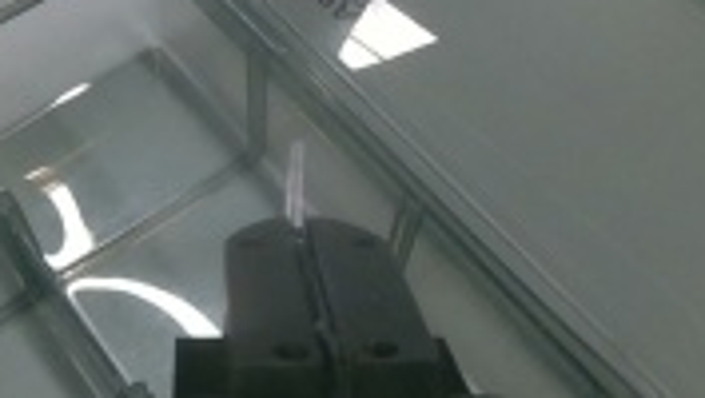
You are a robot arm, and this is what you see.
which one is more distant pixel (380, 296) or pixel (97, 173) Pixel (97, 173) is further away.
Taking pixel (25, 388) as the reference, how far behind it is pixel (695, 165) in depth in cm? Looks like 4.5 cm.
Give me the range from the camera to pixel (627, 320). (in cm) I'd say 20.2 cm.
From this vantage point, how far off is the lid near (655, 141) in cm? 22.8 cm or so.
At what distance from the camera does pixel (197, 193) appear in cm? Around 21.1 cm.
So how far is the lid near (655, 141) from pixel (97, 173) in cm? ~13.9 cm
need distance pixel (380, 296) to pixel (695, 165)
(in cm) Just about 15.6 cm.
Range to pixel (683, 1) in cm? Roughly 25.2 cm.
